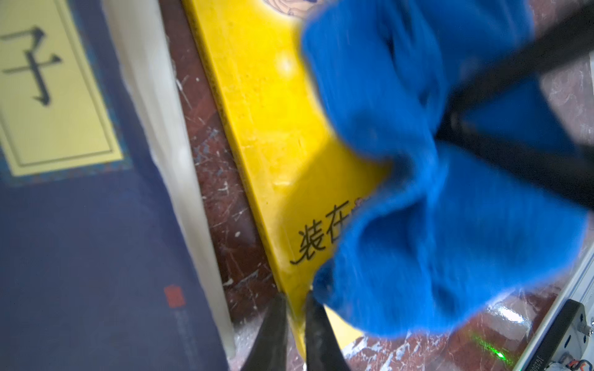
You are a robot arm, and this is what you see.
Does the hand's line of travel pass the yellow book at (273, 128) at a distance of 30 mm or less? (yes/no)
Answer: no
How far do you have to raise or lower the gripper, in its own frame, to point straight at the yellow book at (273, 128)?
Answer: You'd move 2.7 in up.
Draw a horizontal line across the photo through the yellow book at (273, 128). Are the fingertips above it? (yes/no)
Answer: No.
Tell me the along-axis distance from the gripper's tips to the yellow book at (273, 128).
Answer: 0.9 in along the approach axis.
